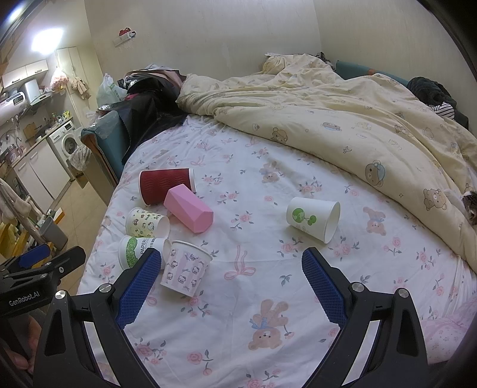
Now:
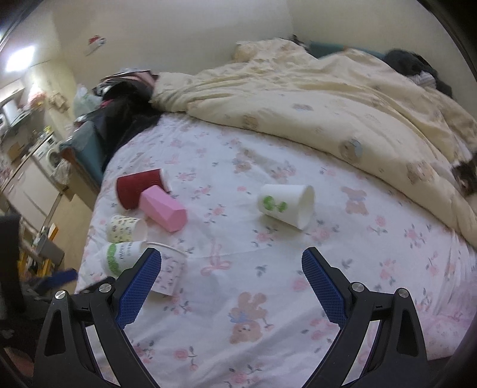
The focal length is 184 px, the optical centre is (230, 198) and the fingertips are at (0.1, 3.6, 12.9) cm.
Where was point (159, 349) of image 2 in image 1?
[171, 350]
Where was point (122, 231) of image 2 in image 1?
[144, 226]
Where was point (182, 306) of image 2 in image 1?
[200, 309]
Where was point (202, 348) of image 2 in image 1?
[218, 352]
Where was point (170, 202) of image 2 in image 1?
[197, 203]
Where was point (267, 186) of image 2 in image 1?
[298, 199]
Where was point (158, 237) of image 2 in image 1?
[181, 236]
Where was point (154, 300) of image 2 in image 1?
[171, 300]
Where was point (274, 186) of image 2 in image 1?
[305, 199]
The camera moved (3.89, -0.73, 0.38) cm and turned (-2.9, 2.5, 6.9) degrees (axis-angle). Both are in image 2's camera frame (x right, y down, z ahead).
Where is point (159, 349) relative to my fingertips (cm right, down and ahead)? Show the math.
In image 1: (171, 350)
Lens distortion: too large to triangulate
Estimated depth: about 18.8 cm
Right of the camera: about -10.6 cm
Down from the camera: about 22.3 cm
Offset = (right, down, depth) - fingertips = (-10.6, 22.3, 18.8) - (0.1, 3.6, 12.9) = (-10.7, 18.7, 5.9) cm
Between the fingers? no
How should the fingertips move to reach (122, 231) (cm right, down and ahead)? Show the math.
In image 1: (144, 226)
Lens distortion: too large to triangulate
Estimated depth: about 30.0 cm
Right of the camera: about -20.5 cm
Down from the camera: about 6.3 cm
Offset = (right, down, depth) - fingertips = (-20.5, 6.3, 30.0) - (0.1, 3.6, 12.9) = (-20.6, 2.7, 17.1) cm
Between the fingers? no
